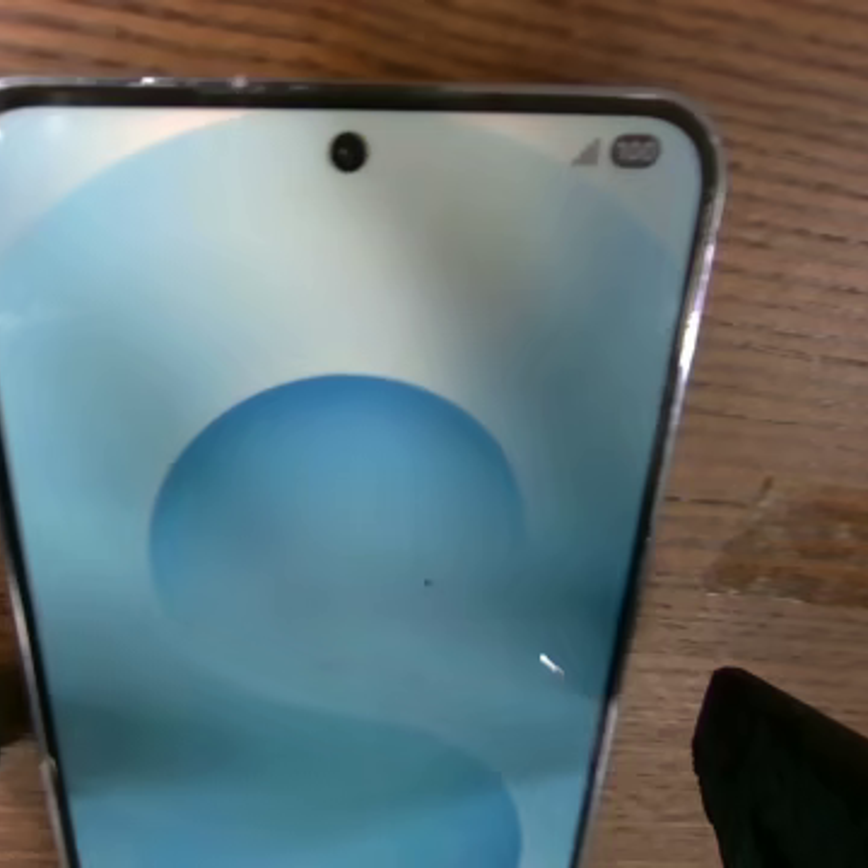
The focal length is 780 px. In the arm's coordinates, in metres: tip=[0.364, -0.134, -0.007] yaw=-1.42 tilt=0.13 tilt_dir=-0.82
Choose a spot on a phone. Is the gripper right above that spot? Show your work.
Phone: at (329, 292)
Spot straight below the gripper: (338, 692)
Error right in the image ≈ -0.001 m
Error up in the image ≈ 0.051 m
Image right, in the arm's axes = (cos(yaw), sin(yaw)) = (cos(-1.42), sin(-1.42)) = (0.150, -0.989)
Image up, in the arm's axes = (-sin(yaw), cos(yaw)) = (0.989, 0.150)
Move = error right * image right + error up * image up = -0.001 * (0.150, -0.989) + 0.051 * (0.989, 0.150) = (0.050, 0.009) m
Target = tip + move = (0.364, -0.134) + (0.050, 0.009) = (0.414, -0.125) m
Distance to move = sqrt(0.050^2 + 0.009^2) = 0.051 m
Lined up (within 0.02 m)? 0.051 >= 0.02, so no
